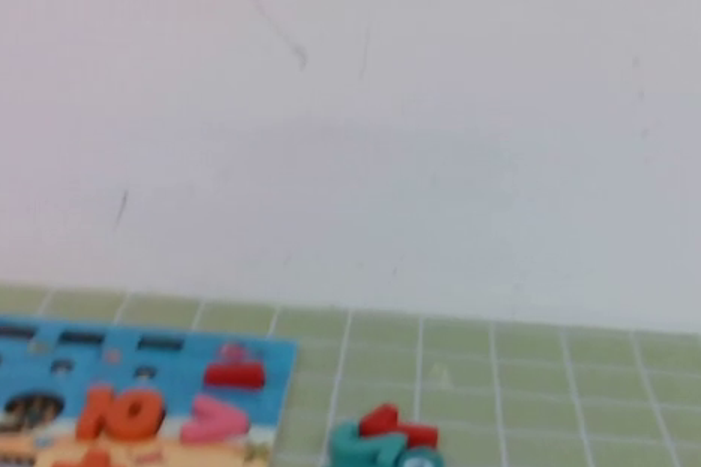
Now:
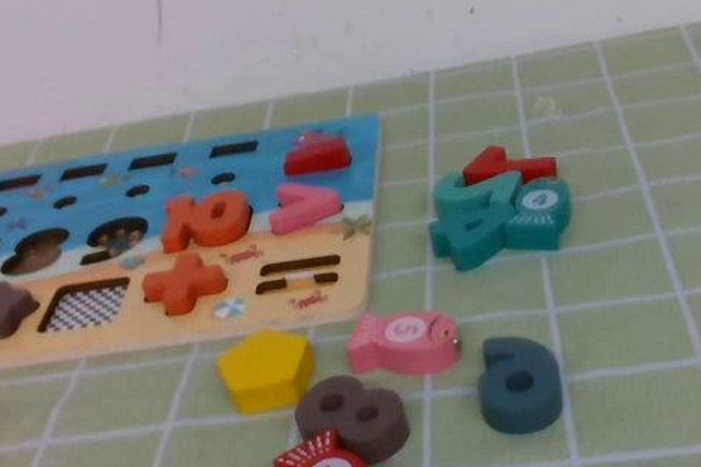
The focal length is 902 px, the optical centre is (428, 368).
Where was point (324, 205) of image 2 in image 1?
[231, 427]
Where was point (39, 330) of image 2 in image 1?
out of view
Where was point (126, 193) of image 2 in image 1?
[51, 365]
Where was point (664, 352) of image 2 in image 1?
out of view
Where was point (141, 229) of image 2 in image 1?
[58, 405]
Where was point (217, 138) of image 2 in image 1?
[147, 328]
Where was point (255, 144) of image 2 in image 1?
[181, 343]
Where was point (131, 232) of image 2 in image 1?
[47, 405]
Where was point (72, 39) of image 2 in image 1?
[33, 207]
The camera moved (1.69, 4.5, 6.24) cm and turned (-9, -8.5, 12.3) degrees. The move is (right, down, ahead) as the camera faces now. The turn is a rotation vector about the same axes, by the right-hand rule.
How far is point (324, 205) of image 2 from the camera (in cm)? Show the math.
In image 1: (231, 427)
Lens distortion: small
With the camera's turn undone = (231, 427) rotated by (9, 8.5, -12.3) degrees = (369, 312)
Parallax in y = 312 - 205 = 107 px
Pixels from centre = 312 - 368 = -56 px
Depth = (focal length * move down - pixels from centre * move ahead) / parallax = (902 * 4.5 - (-56) * 6.24) / 107 = (4059 - (-349.44)) / 107 = 4408.44 / 107 = 41.2 cm
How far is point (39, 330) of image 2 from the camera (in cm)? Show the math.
In image 1: out of view, so can't triangulate
Depth by eye ≈ 38.8 cm
